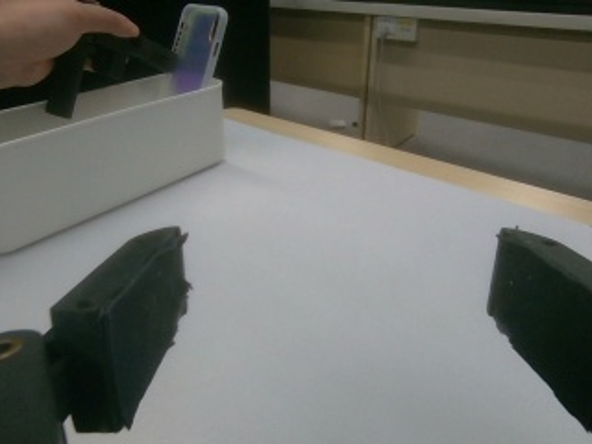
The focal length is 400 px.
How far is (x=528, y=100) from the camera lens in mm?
1525

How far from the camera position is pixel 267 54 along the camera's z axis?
152.2cm

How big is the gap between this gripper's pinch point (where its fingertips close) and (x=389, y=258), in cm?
23.5

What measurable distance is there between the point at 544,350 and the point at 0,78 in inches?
16.42

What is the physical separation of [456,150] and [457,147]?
0.063 metres

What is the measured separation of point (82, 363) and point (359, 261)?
28.1 centimetres

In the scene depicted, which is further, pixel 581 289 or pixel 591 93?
pixel 591 93

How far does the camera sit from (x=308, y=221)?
15.13 inches

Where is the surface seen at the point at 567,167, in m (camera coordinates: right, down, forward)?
(1.389, -0.280, 2.029)

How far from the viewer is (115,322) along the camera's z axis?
0.065 meters

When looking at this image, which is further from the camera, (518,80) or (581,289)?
(518,80)

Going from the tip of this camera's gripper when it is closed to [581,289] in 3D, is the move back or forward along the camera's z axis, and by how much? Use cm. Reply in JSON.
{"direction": "back", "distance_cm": 4.1}

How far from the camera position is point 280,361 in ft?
0.827

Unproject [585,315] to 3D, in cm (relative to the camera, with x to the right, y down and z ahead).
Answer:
(5.2, 1.7, 7.1)

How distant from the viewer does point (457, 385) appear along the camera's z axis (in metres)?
0.234

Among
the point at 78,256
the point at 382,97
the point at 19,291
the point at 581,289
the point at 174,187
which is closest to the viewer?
the point at 581,289

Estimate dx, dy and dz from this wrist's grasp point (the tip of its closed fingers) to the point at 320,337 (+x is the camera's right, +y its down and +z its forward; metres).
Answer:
(0.007, 0.070, 0.155)

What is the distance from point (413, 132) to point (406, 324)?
2333 mm

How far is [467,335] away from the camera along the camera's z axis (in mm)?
265

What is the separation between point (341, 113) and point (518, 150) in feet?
3.531

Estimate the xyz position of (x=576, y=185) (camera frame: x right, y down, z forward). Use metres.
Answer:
(1.325, -0.170, 1.871)

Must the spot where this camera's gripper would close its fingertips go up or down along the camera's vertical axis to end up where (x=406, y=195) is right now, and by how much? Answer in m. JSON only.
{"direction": "up", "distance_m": 0.035}

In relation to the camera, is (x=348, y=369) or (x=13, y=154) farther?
(x=13, y=154)

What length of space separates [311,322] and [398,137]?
2.156 m

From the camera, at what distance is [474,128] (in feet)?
8.192

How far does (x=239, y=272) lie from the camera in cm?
32.3

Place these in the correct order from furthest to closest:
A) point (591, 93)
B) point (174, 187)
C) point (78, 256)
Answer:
point (591, 93) > point (174, 187) > point (78, 256)
